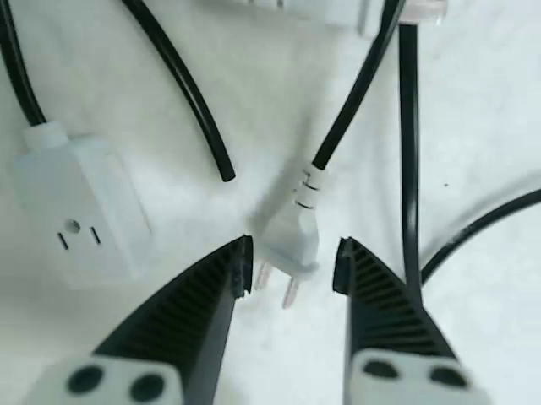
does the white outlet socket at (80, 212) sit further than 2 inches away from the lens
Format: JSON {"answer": true}
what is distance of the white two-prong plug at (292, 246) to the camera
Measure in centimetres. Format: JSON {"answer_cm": 13.7}
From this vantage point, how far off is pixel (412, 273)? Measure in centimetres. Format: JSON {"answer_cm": 13.9}
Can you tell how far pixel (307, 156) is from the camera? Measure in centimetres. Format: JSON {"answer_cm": 12.9}
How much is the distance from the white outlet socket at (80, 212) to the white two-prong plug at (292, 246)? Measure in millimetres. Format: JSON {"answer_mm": 70}
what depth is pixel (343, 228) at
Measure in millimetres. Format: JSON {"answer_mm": 142}
